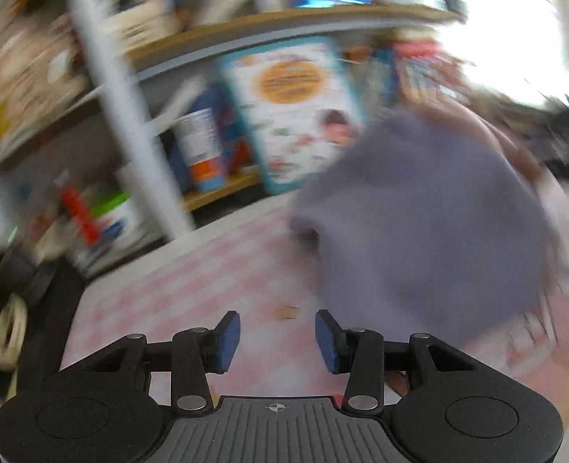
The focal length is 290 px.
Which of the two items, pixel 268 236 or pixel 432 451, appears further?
pixel 268 236

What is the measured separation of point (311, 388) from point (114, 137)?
0.697 meters

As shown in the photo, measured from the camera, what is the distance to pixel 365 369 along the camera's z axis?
0.237 feet

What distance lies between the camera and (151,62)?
44.4cm

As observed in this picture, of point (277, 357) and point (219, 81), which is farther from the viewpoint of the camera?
point (219, 81)

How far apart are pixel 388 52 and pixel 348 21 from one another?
0.440 ft

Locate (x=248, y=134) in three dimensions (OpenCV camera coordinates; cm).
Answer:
(-6.3, -17.1, 49.2)

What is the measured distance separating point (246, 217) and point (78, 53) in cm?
43.5

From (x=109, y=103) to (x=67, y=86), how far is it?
0.089 meters

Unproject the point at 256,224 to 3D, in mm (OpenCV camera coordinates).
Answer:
(-40, -10, 426)

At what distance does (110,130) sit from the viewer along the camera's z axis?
1.966ft

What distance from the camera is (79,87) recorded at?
0.361m

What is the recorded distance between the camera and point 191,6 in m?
0.411

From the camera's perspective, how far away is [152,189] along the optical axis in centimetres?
43.7

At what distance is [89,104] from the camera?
43.1 cm

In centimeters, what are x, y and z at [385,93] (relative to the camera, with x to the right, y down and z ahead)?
(25.5, -35.1, 65.1)

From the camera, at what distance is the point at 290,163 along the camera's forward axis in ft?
1.686

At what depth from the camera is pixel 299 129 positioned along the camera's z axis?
1.691ft

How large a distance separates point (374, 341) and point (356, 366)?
1.7cm

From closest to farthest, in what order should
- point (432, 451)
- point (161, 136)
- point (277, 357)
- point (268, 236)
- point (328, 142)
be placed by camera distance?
point (432, 451) → point (277, 357) → point (268, 236) → point (161, 136) → point (328, 142)

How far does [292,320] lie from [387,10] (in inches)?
26.23

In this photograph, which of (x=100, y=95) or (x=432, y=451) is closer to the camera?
(x=432, y=451)

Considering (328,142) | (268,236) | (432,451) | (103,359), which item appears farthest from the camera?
(328,142)
